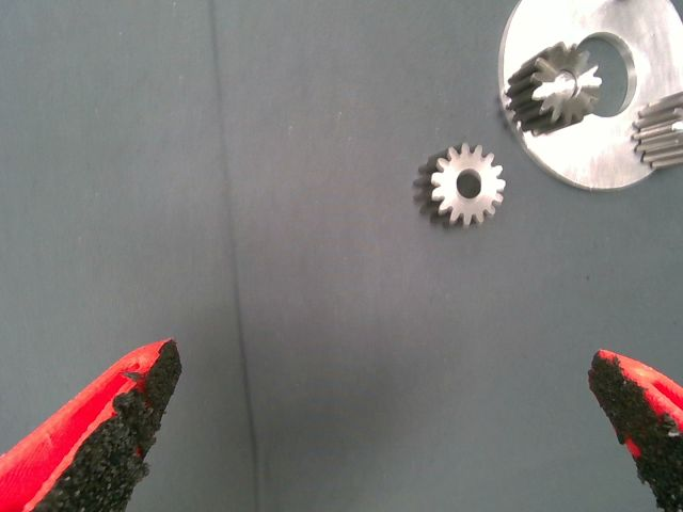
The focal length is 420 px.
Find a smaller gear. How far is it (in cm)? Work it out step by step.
Location: (467, 192)
Opposite edges: (461, 220), (473, 151)
Apparent span = sqrt((473 - 461)^2 + (220 - 151)^2) = 70 px
Actual span ≈ 3.7 cm
Distance = focal length * actual span / apparent span = 420 * 3.7 / 70 = 22.2 cm
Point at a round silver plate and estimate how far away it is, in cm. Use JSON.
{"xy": [591, 155], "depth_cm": 26.0}
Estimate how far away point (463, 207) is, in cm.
22.3
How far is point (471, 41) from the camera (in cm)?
24.3
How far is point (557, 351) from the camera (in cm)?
27.4
